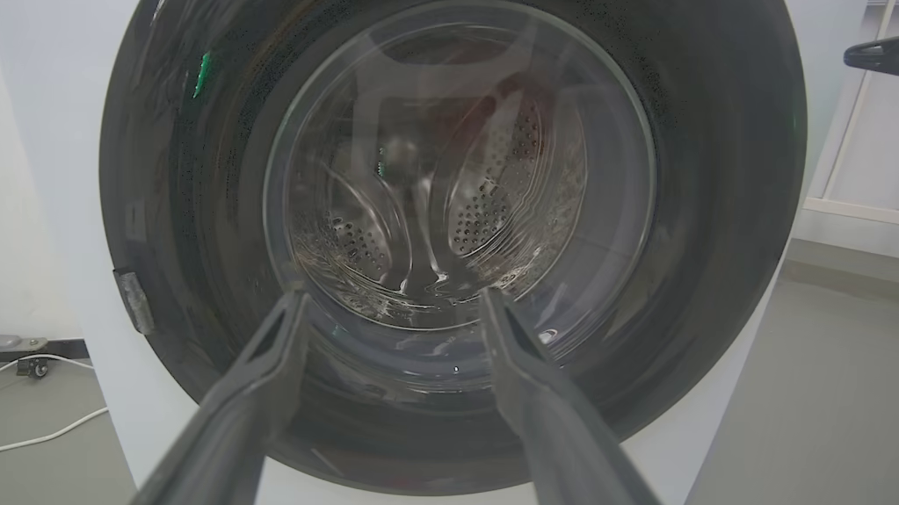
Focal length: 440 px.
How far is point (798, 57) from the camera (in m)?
0.28
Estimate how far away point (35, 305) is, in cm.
96.6
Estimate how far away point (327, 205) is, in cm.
36.4
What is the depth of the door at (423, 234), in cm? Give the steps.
Real size ≈ 49.8 cm
Endpoints: (105, 234), (788, 234)
Size in pixels = 788 - 105 = 683 px
Depth = focal length · real size / size in pixels = 440 · 49.8 / 683 = 32.1 cm
